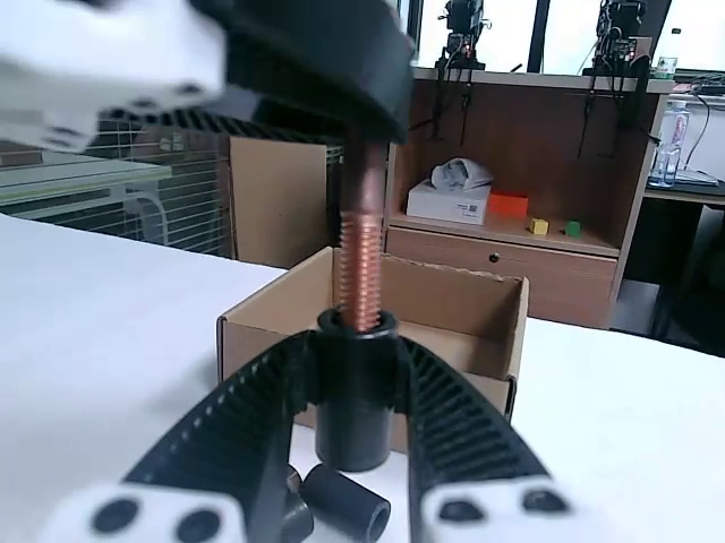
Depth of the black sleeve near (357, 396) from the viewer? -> 12 centimetres
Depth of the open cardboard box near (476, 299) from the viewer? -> 37 centimetres
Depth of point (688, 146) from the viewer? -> 174 centimetres
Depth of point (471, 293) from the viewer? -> 37 centimetres
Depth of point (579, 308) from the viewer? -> 113 centimetres
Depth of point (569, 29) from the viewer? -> 163 centimetres
